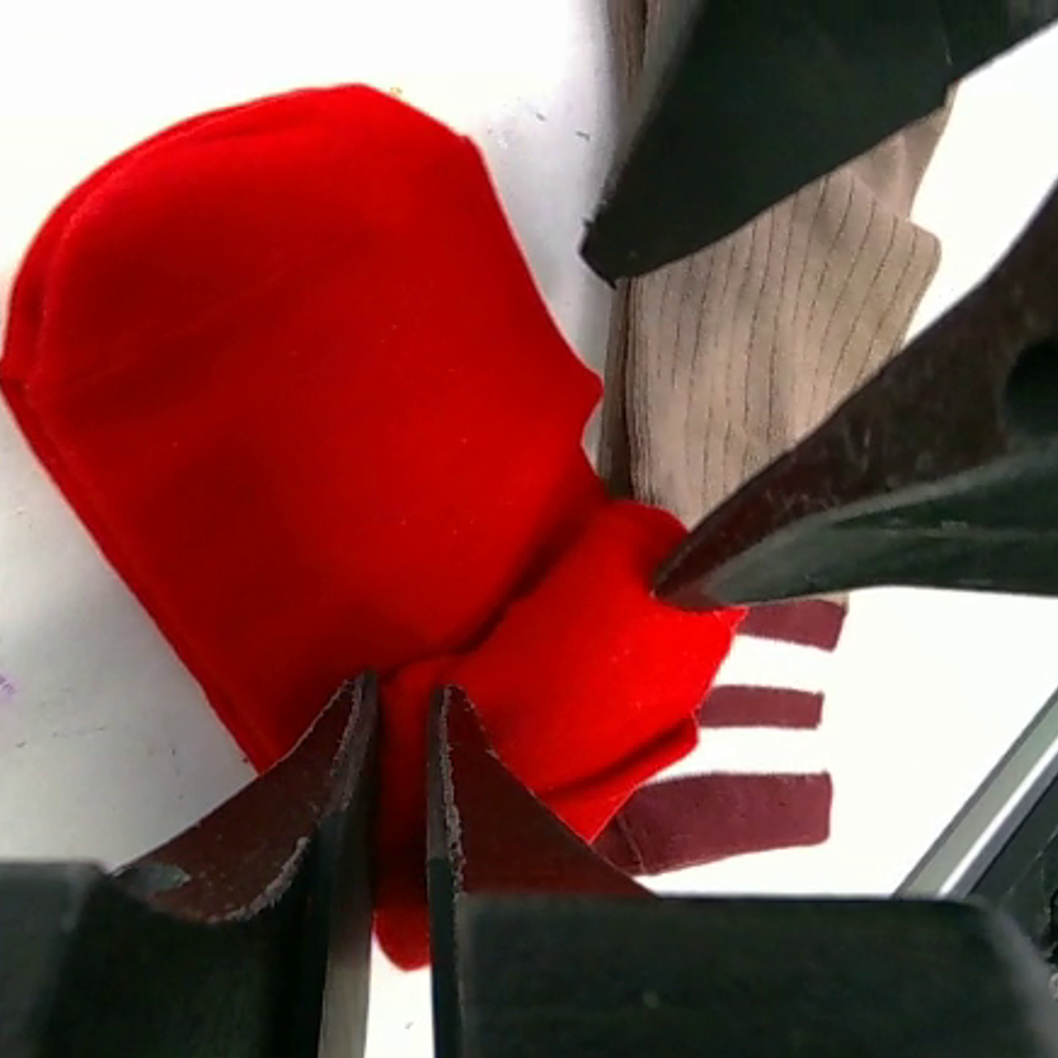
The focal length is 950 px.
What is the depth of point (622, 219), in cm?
15.4
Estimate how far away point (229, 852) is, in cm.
8.1
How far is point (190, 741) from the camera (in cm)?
14.4
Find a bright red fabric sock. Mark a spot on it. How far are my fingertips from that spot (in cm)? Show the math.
Where the fingertips would meet: at (407, 701), depth: about 14.9 cm
Bright red fabric sock: at (299, 389), depth: about 13.4 cm
Forward = object depth - fingertip depth = 13.4 - 14.9 = -1.5 cm
Right of the fingertips: about -1.5 cm
Down from the fingertips: about -4.6 cm
Total distance = sqrt(forward^2 + right^2 + down^2) = sqrt((-1.5)^2 + (-1.5)^2 + (-4.6)^2) = 5.1 cm
